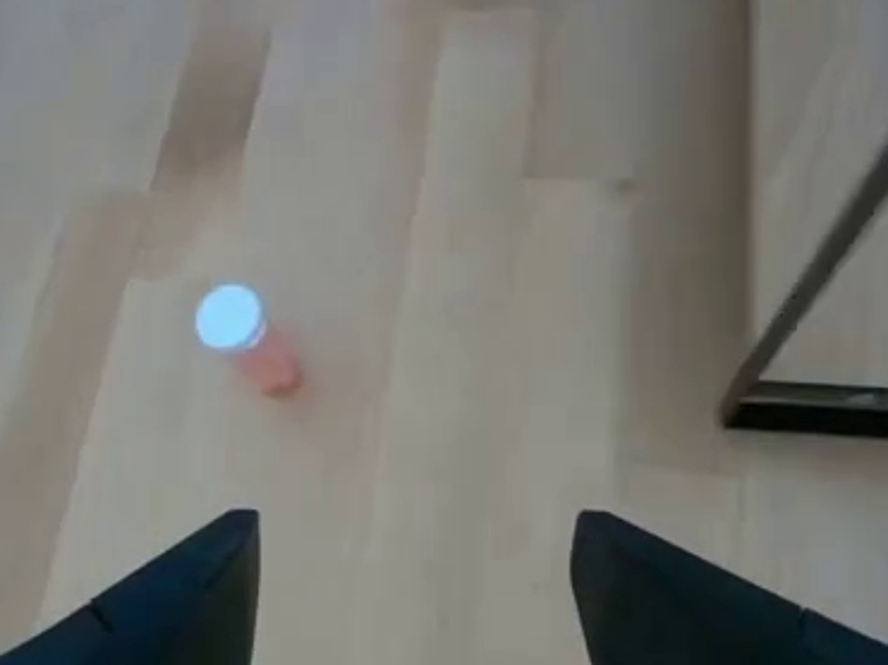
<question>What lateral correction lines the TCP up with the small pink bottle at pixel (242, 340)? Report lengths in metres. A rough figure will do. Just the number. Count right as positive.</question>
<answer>-0.05</answer>
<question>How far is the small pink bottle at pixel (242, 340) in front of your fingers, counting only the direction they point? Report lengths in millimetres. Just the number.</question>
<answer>188</answer>
